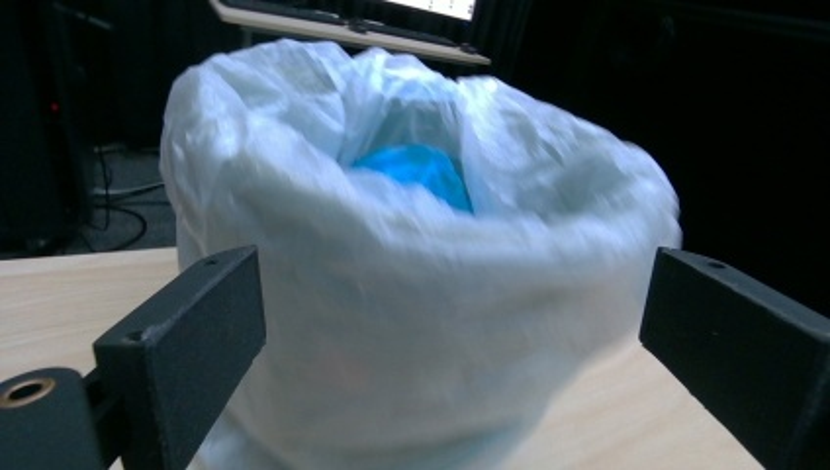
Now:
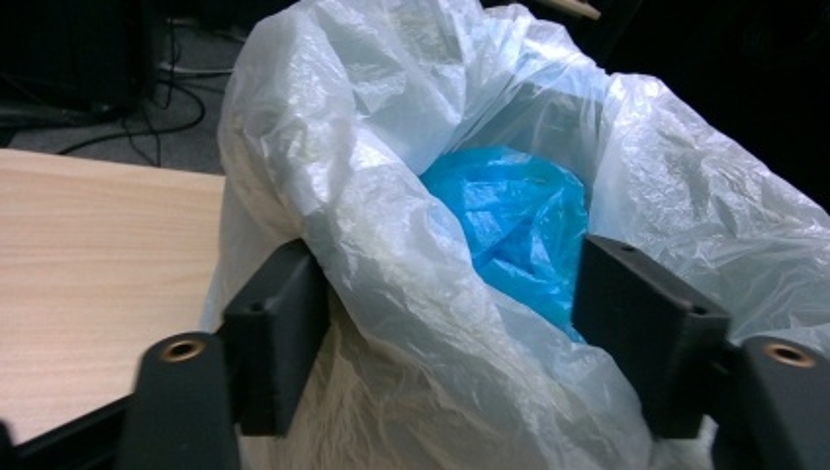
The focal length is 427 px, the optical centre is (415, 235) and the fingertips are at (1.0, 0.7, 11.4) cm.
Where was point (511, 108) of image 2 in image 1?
[390, 120]
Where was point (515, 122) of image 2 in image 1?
[396, 129]
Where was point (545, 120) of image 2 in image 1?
[416, 123]
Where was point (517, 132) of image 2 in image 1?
[400, 136]
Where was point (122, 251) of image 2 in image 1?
[90, 323]
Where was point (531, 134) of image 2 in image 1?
[410, 135]
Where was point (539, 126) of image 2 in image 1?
[414, 128]
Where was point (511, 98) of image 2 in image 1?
[387, 112]
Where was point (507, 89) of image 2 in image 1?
[382, 106]
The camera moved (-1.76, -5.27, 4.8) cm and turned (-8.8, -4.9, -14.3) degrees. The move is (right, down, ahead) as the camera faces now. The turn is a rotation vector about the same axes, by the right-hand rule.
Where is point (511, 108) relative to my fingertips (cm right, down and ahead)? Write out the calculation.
Same point in image 1: (390, 120)
Lens distortion: small
Without the rotation = (390, 120) rotated by (8.8, 4.9, 14.3) degrees = (465, 48)
Parallax in y = 48 - 108 = -60 px
Pixels from centre = 48 - 235 = -187 px
Depth = (focal length * move down - pixels from centre * move ahead) / parallax = (427 * (-5.27) - (-187) * 4.8) / (-60) = (-2250.29 - (-897.6)) / (-60) = -1352.69 / (-60) = 22.5 cm
Right of the camera = (x - centre x) * depth / focal length = (511 - 415) * 22.5 / 427 = 5.1 cm
Down from the camera = (y - centre y) * depth / focal length = (108 - 235) * 22.5 / 427 = -6.7 cm
Offset = (right, down, depth) - fingertips = (5.1, -6.7, 22.5) - (1.0, 0.7, 11.4) = (4.1, -7.4, 11.1) cm
Between the fingers? no
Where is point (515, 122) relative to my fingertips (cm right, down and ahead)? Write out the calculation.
Same point in image 1: (396, 129)
Lens distortion: small
Without the rotation = (396, 129) rotated by (8.8, 4.9, 14.3) degrees = (469, 59)
Parallax in y = 59 - 122 = -63 px
Pixels from centre = 59 - 235 = -176 px
Depth = (focal length * move down - pixels from centre * move ahead) / parallax = (427 * (-5.27) - (-176) * 4.8) / (-63) = (-2250.29 - (-844.8)) / (-63) = -1405.49 / (-63) = 22.3 cm
Right of the camera = (x - centre x) * depth / focal length = (515 - 415) * 22.3 / 427 = 5.2 cm
Down from the camera = (y - centre y) * depth / focal length = (122 - 235) * 22.3 / 427 = -5.9 cm
Offset = (right, down, depth) - fingertips = (5.2, -5.9, 22.3) - (1.0, 0.7, 11.4) = (4.2, -6.6, 10.9) cm
Between the fingers? no
